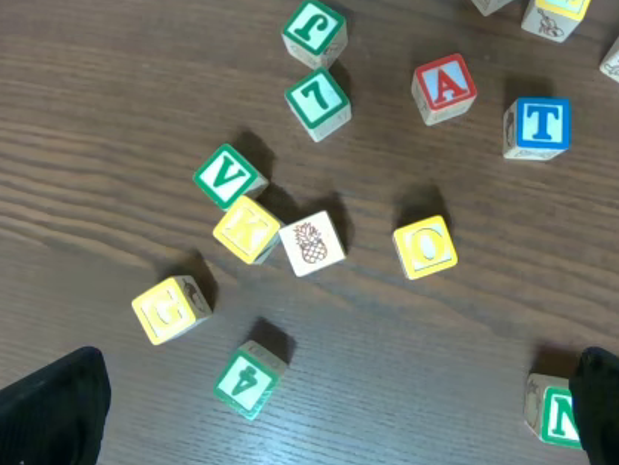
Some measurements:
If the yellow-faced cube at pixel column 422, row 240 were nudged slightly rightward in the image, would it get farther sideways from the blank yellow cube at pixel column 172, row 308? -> Yes.
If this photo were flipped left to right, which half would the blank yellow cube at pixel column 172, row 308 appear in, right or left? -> Right.
